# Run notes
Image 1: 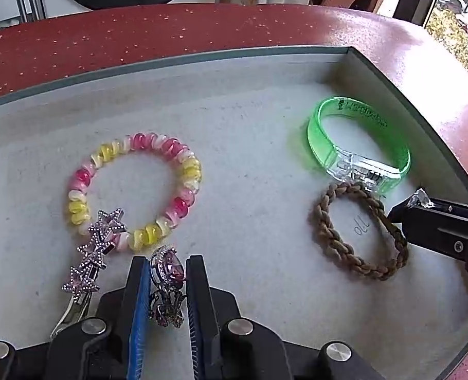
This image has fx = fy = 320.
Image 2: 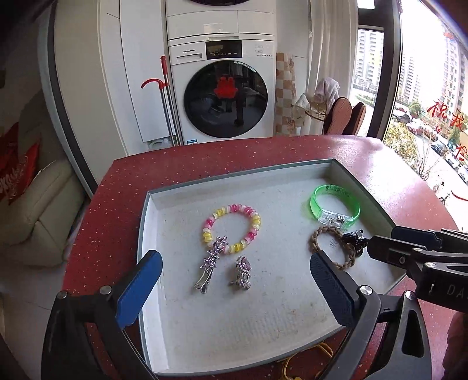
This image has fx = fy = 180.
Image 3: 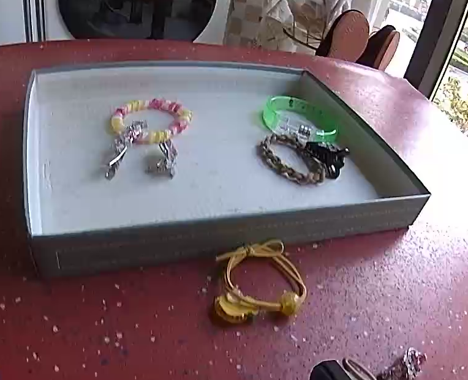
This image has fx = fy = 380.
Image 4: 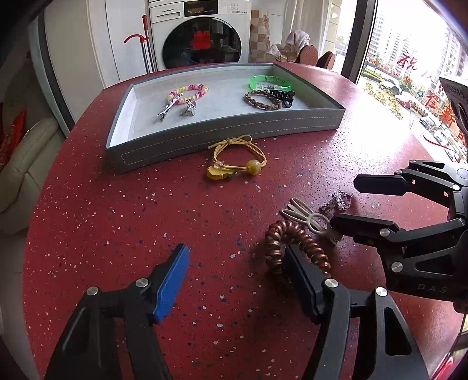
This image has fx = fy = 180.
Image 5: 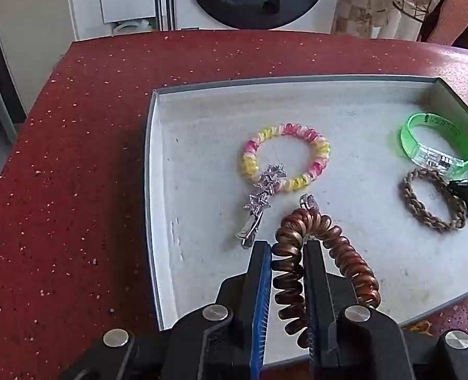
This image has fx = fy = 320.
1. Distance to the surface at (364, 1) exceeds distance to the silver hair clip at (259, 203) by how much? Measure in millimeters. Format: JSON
{"result_mm": 835}
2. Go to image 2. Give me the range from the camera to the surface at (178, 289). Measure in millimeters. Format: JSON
{"result_mm": 160}
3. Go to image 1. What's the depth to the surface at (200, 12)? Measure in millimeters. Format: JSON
{"result_mm": 295}
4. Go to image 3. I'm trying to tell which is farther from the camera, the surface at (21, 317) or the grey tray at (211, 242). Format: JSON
{"result": "grey tray at (211, 242)"}
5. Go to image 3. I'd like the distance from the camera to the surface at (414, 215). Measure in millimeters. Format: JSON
{"result_mm": 289}
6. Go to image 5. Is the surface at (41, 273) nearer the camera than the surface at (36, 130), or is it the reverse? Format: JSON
{"result": "surface at (41, 273)"}
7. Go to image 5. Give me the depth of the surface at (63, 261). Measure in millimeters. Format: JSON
{"result_mm": 199}
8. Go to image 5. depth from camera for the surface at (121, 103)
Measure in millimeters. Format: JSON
{"result_mm": 299}
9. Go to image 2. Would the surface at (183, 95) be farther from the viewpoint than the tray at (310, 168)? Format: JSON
{"result": true}
